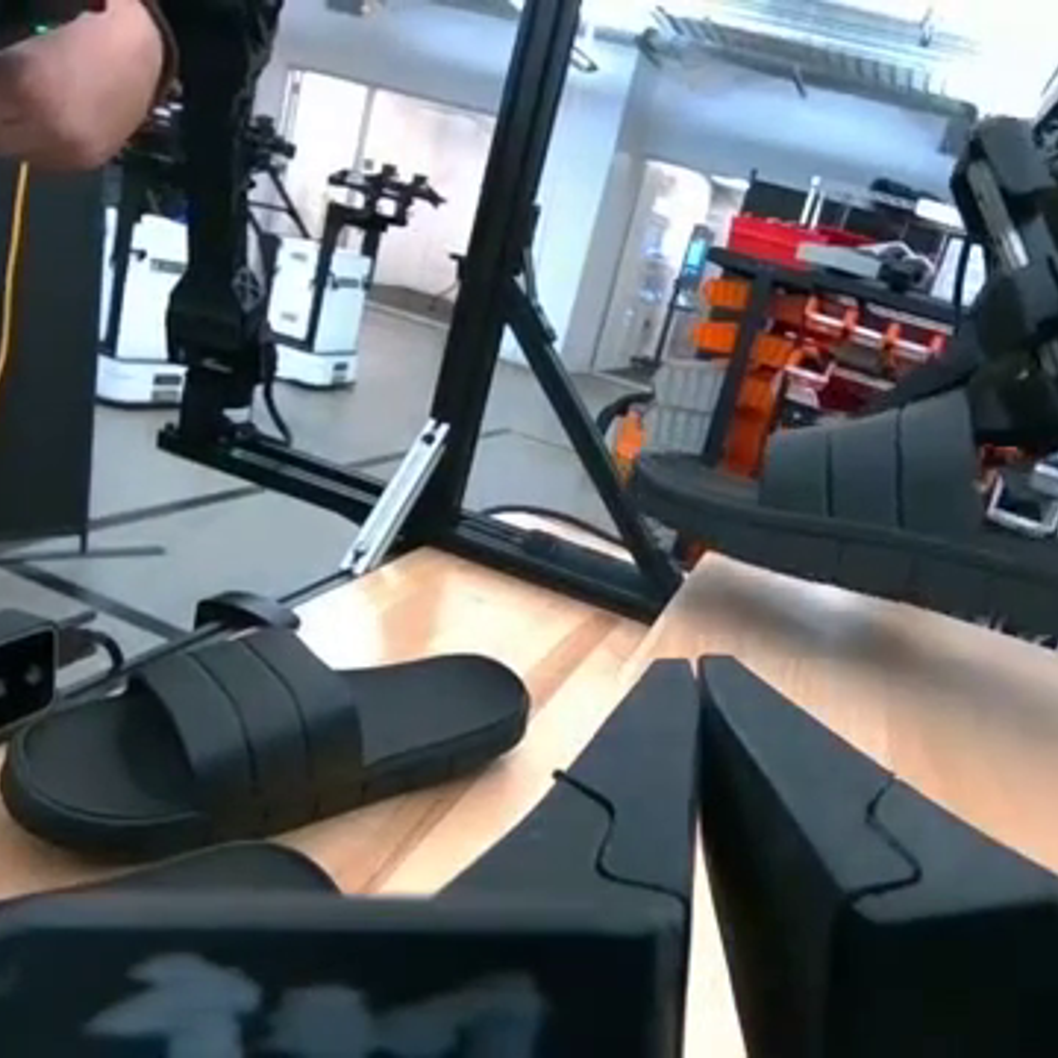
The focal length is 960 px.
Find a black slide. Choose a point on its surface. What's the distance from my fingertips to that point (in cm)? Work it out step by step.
Where the fingertips would meet: at (691, 697), depth: about 10.9 cm
Black slide: at (245, 745), depth: about 39.5 cm
Ahead = object depth - fingertip depth = 39.5 - 10.9 = 28.6 cm
Right of the fingertips: about -15.7 cm
Down from the fingertips: about 6.9 cm
Total distance = sqrt(ahead^2 + right^2 + down^2) = sqrt(28.6^2 + (-15.7)^2 + 6.9^2) = 33.3 cm
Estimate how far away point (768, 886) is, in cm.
7.4
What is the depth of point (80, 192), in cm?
237.4
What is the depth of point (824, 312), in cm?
242.3
